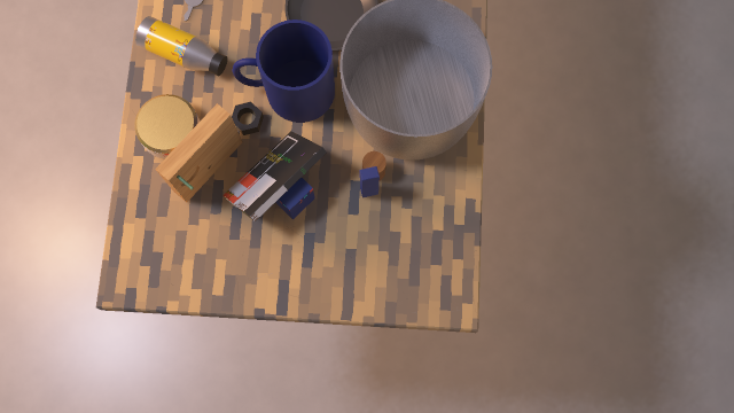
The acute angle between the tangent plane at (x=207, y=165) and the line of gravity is 0 deg.
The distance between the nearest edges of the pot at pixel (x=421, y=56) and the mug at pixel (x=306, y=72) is 1.1cm.
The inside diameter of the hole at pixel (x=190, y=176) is 3.4cm.
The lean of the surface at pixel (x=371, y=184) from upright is 1 deg.
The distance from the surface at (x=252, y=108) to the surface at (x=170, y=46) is 14.2cm.
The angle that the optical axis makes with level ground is 76 deg.
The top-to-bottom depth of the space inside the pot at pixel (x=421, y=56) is 11.3cm.
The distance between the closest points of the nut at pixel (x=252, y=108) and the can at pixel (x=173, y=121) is 4.4cm.
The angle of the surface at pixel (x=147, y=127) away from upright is 90 deg.
